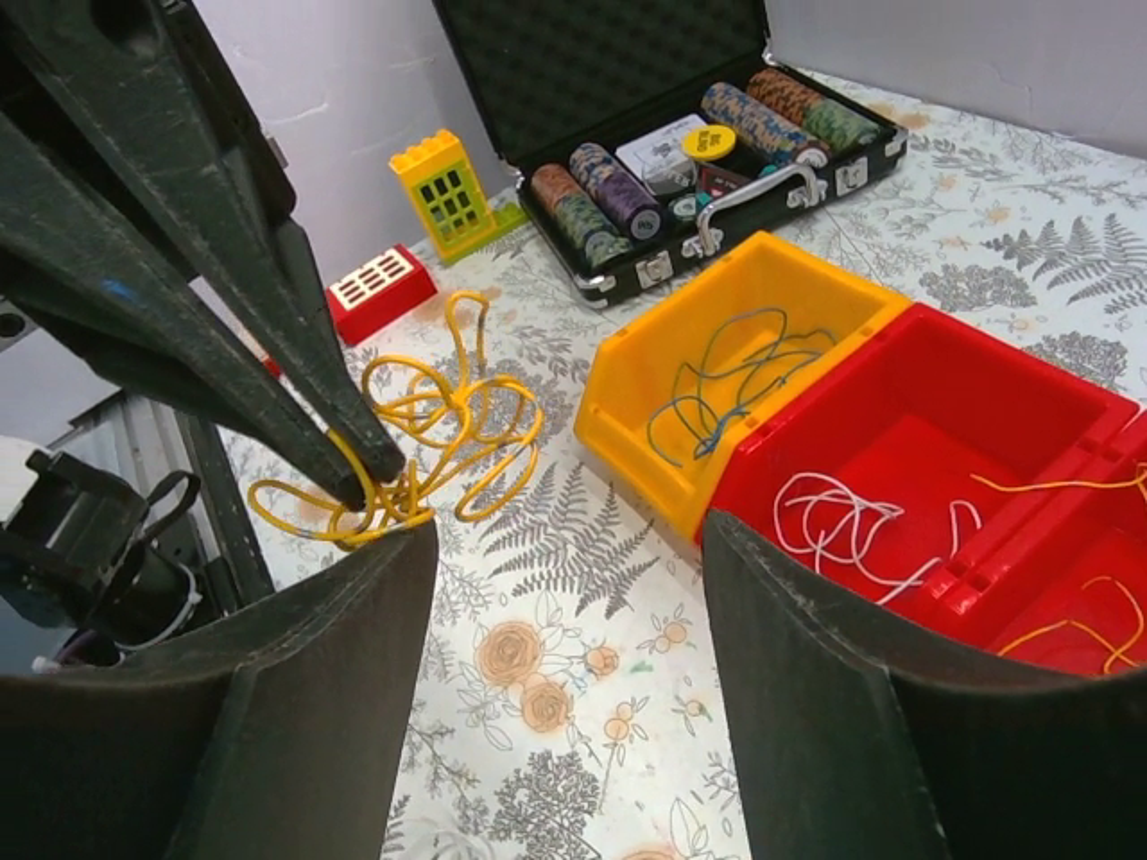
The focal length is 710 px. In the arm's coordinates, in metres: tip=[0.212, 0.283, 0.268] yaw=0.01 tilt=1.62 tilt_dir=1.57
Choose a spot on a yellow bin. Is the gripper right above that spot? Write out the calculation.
Yellow bin: pixel (766, 273)
Going straight down, the gripper lands at: (719, 830)
Error right in the picture ≈ 0.081 m
Error up in the picture ≈ 0.313 m
Picture right, in the arm's axes = (cos(yaw), sin(yaw)) = (cos(0.01), sin(0.01)) = (1.000, 0.010)
Picture up, in the arm's axes = (-sin(yaw), cos(yaw)) = (-0.010, 1.000)
Move = error right · picture right + error up · picture up = 0.081 · (1.000, 0.010) + 0.313 · (-0.010, 1.000) = (0.078, 0.314) m
Goal = tip + move = (0.212, 0.283) + (0.078, 0.314) = (0.290, 0.597) m
Distance to move = √(0.078² + 0.314²) = 0.324 m
Lined up (within 0.02 m)? 0.324 ≥ 0.02, so no
